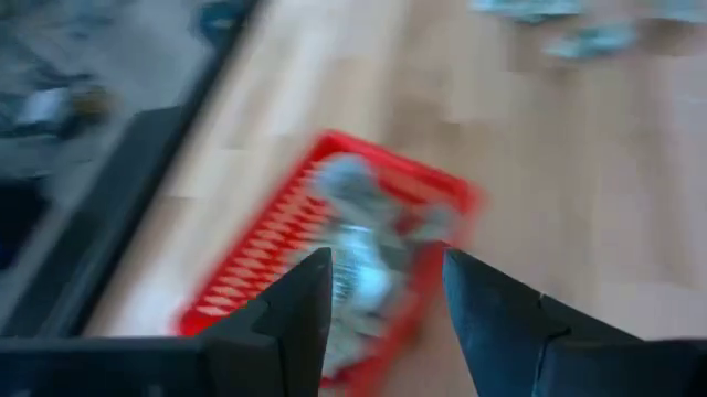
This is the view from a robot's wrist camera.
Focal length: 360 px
what's the forward distance to the red basket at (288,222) from the fingertips along the approach axis
[cm]
About 11.3 centimetres, forward only.
Relative to the gripper, is the red basket on the left?
yes
